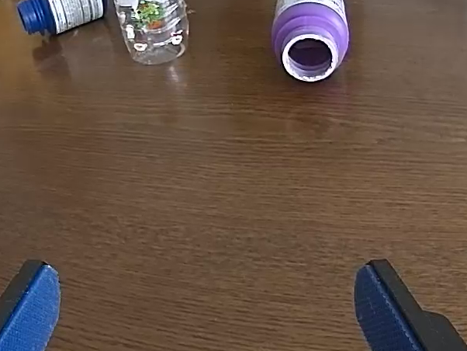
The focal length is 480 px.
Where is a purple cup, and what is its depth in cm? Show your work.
Pixel: (310, 27)
Endpoints: (271, 30), (348, 30)
Apparent span = 348 - 271 = 77 px
Physical span: about 5.9 cm
Distance from the camera = focal length * physical span / apparent span = 480 * 5.9 / 77 = 36.8 cm
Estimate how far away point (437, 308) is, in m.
0.205
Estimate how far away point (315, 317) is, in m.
0.216
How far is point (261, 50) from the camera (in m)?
0.433
